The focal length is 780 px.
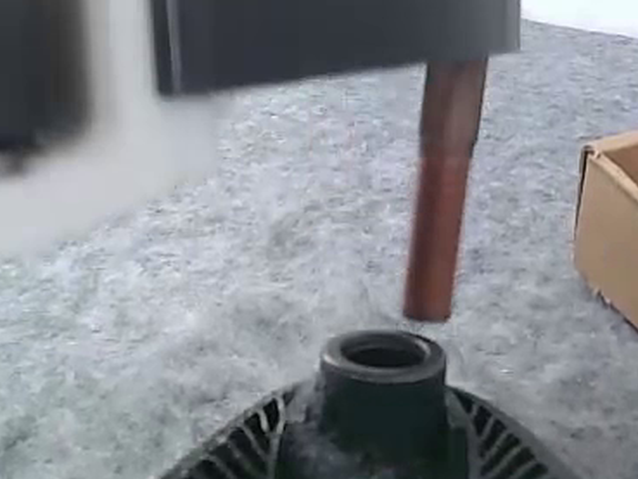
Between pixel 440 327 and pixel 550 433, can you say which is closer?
pixel 550 433

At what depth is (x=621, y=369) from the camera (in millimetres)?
199

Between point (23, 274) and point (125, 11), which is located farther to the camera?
point (23, 274)

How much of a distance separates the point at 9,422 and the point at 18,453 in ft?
0.04

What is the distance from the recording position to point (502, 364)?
0.675ft

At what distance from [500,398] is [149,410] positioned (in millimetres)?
91

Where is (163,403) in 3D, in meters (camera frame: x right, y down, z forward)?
(-0.040, 0.043, 0.212)

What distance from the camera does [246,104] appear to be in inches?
14.88

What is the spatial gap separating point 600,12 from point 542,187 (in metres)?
0.18

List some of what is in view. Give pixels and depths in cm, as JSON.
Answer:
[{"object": "black cylindrical sleeve", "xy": [377, 474], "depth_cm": 10.6}]

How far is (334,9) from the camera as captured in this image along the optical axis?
0.07 meters

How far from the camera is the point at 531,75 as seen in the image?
374 millimetres

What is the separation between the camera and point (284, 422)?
11.4cm

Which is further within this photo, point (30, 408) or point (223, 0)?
point (30, 408)

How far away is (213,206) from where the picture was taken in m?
0.30

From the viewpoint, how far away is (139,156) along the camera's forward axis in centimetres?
6.8

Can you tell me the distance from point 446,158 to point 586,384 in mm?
113

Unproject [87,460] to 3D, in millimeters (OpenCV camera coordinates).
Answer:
(-55, 53, 198)
